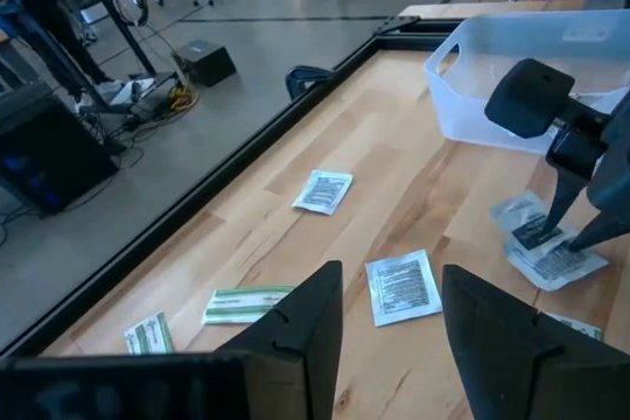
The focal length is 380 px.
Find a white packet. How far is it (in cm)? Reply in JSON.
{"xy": [401, 284], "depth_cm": 29.8}
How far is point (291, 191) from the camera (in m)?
0.418
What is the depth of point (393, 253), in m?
0.324
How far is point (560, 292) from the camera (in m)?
0.264
